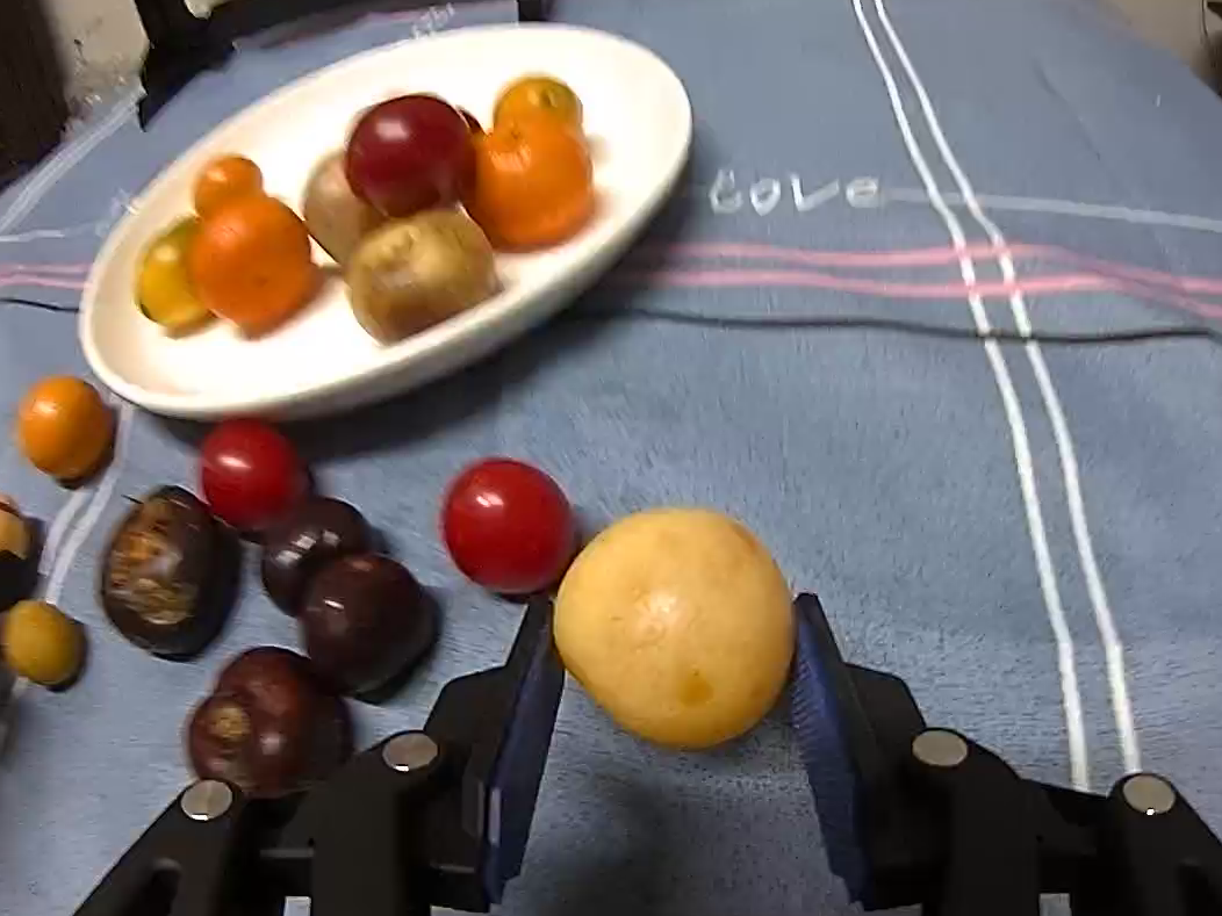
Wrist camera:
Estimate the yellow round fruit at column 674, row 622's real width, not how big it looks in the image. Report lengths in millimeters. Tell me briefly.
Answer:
Just about 38 millimeters.
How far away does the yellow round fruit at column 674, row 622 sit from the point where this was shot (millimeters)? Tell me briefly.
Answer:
That's 98 millimeters.
